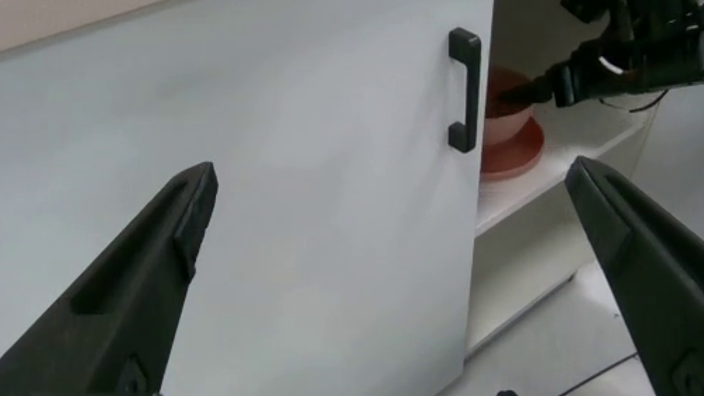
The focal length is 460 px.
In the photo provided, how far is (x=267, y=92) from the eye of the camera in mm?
262

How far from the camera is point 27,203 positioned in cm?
22.3

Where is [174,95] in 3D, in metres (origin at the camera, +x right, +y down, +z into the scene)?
(-0.089, -0.051, 0.234)

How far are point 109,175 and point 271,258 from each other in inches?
4.98

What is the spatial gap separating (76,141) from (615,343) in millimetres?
915

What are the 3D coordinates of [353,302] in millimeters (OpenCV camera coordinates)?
(2, 94, 413)

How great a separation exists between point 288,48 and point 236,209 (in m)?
0.103

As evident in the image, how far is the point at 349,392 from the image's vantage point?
49.5 cm

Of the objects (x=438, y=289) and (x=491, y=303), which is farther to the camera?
(x=491, y=303)

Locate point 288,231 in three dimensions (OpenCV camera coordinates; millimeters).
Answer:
(-44, 24, 326)

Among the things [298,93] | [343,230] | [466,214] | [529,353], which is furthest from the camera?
[529,353]

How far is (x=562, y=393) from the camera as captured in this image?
77.7 cm

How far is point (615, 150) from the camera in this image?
2.375ft

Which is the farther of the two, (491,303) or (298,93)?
(491,303)

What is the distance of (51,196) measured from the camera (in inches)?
8.94

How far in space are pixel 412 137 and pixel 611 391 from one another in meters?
0.696

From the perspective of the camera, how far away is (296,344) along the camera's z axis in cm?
39.8

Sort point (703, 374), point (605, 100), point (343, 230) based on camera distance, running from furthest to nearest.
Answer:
point (605, 100) → point (343, 230) → point (703, 374)

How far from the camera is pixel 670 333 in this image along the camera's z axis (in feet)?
0.282

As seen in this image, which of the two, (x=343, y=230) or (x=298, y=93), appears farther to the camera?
(x=343, y=230)

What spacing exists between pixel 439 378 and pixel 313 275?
0.367 meters

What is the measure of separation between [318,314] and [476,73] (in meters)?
0.232

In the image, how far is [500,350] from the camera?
842mm
